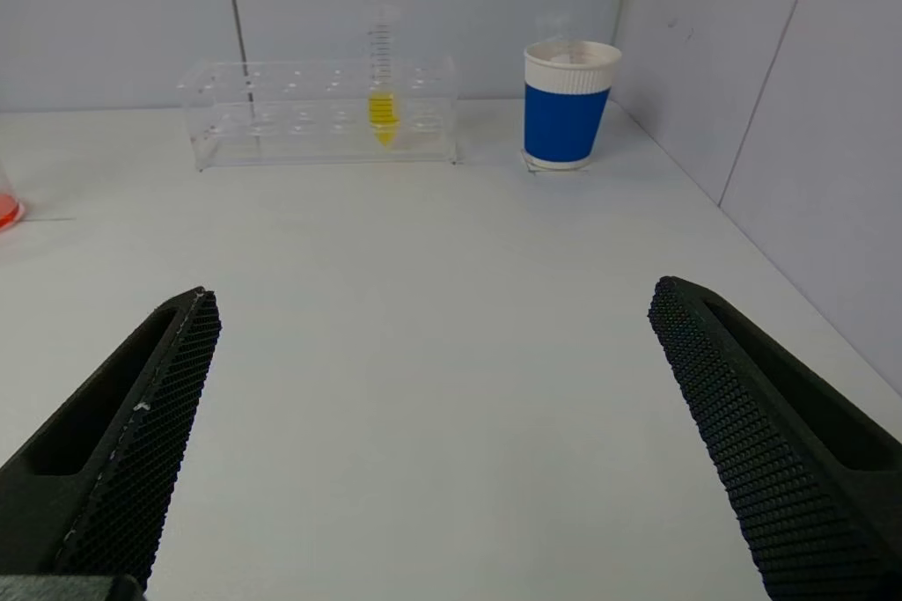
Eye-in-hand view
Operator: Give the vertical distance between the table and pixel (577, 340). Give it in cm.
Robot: 0.0 cm
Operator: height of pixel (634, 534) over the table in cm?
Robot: 0.0 cm
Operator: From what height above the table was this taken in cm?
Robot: 21.4 cm
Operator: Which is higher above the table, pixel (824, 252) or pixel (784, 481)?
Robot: Pixel (784, 481)
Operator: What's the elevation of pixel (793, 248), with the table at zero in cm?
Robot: 1.7 cm
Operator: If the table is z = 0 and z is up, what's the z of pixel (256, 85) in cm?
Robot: 2.5 cm
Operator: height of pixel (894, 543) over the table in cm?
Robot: 15.3 cm
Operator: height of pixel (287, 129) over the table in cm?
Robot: 2.6 cm
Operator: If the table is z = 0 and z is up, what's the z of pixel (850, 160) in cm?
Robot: 8.0 cm
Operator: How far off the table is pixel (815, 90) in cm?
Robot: 10.3 cm
